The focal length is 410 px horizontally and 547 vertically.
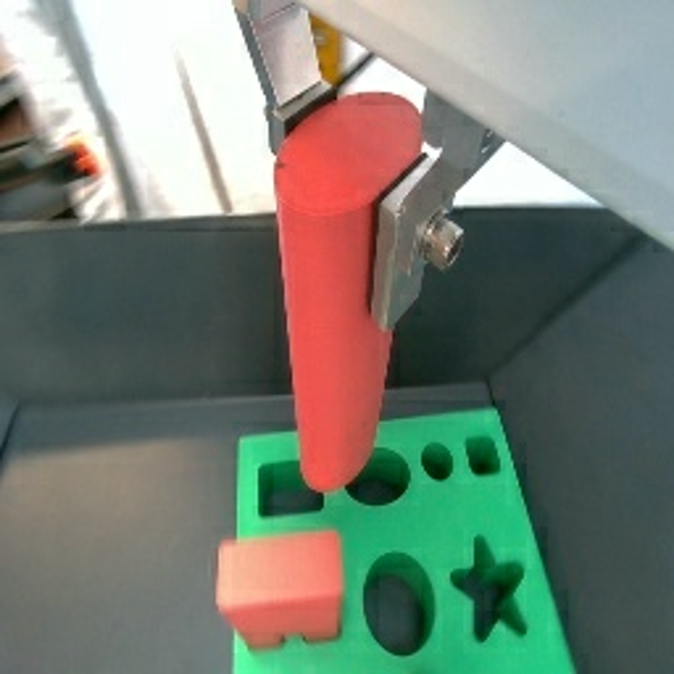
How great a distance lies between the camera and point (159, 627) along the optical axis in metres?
0.332

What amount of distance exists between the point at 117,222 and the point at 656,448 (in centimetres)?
44.5

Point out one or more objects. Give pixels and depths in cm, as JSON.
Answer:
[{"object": "red arch block", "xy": [275, 585], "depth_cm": 20.7}, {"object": "green board", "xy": [501, 506], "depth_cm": 32.9}]

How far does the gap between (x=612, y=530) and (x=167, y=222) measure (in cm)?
39.9

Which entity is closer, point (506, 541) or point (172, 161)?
point (506, 541)

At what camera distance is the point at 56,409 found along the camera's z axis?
42.2 centimetres

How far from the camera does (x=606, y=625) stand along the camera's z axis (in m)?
0.302

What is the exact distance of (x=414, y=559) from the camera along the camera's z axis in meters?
0.310

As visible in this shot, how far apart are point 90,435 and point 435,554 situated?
33.8cm

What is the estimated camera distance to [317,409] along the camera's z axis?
0.174 metres

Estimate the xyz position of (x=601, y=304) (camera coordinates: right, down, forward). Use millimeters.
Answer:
(246, -22, 368)

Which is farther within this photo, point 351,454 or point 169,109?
point 169,109

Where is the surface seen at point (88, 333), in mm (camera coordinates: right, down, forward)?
(-224, -3, 379)

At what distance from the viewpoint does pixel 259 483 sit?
343 millimetres

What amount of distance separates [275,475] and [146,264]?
175 mm

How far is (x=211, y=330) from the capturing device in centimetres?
39.0

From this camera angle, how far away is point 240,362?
409 millimetres

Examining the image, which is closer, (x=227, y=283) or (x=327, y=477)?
(x=327, y=477)
